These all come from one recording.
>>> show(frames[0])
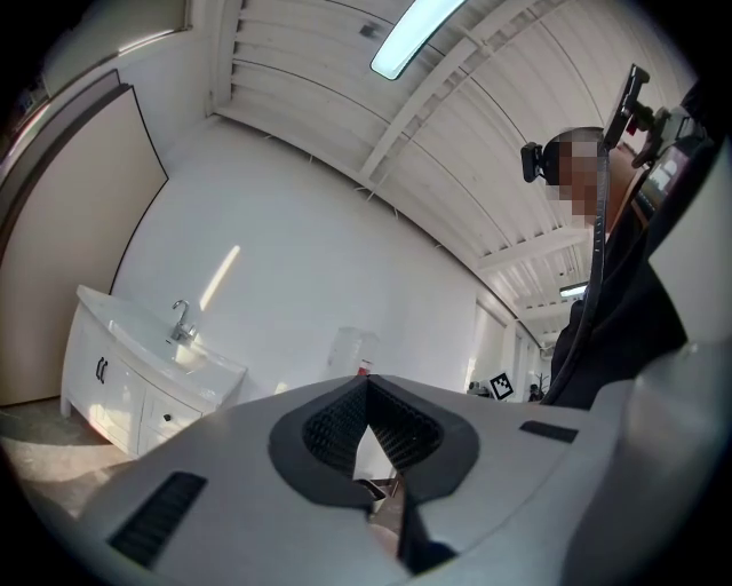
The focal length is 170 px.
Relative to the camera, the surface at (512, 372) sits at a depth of 280cm.
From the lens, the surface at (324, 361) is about 124cm away.
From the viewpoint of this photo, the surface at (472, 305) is 228cm away.
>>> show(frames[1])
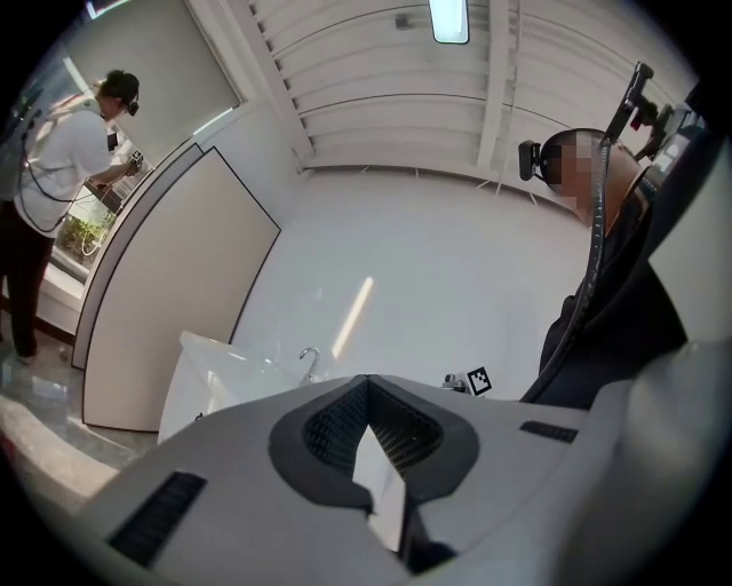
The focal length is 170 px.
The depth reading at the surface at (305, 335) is 102cm.
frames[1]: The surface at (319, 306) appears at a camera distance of 109cm.
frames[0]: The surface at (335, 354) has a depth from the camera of 96cm.
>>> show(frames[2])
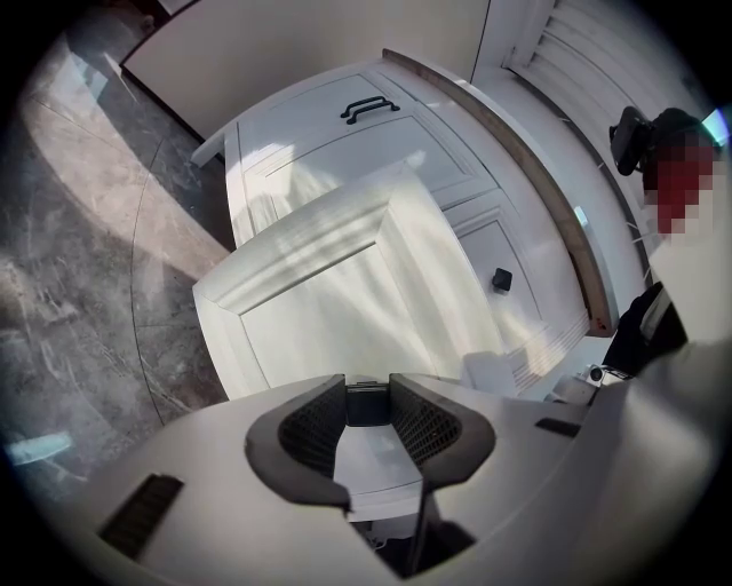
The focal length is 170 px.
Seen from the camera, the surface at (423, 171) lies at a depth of 26cm.
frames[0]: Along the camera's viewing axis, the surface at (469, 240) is 204cm out.
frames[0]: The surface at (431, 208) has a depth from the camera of 185cm.
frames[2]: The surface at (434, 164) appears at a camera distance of 26cm.
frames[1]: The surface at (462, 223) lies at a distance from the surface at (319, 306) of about 118cm.
